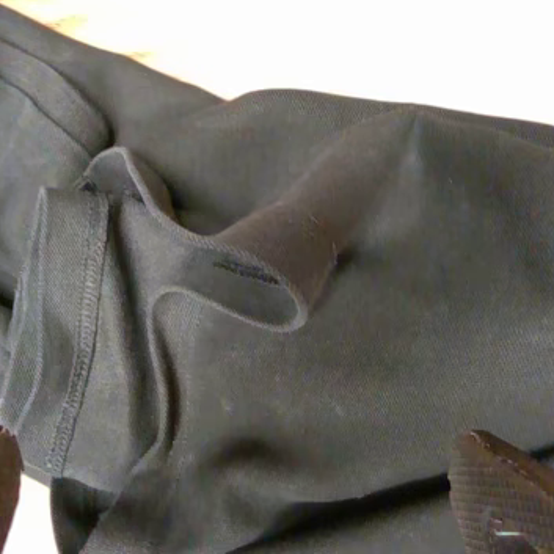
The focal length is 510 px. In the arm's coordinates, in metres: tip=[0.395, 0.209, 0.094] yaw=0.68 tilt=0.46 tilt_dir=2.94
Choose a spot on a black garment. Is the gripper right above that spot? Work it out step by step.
Black garment: at (261, 286)
Where the gripper would land: (301, 361)
Offset right in the image ≈ -0.010 m
Offset up in the image ≈ 0.025 m
Image right, in the arm's axes = (cos(yaw), sin(yaw)) = (cos(0.68), sin(0.68)) = (0.778, 0.629)
Image up, in the arm's axes = (-sin(yaw), cos(yaw)) = (-0.629, 0.778)
Move = offset right × image right + offset up × image up = -0.010 × (0.778, 0.629) + 0.025 × (-0.629, 0.778) = (-0.024, 0.013) m
Goal = tip + move = (0.395, 0.209) + (-0.024, 0.013) = (0.371, 0.222) m
Distance to move = √((-0.024)² + 0.013²) = 0.027 m
Lined up (within 0.02 m)? 0.027 ≥ 0.02, so no
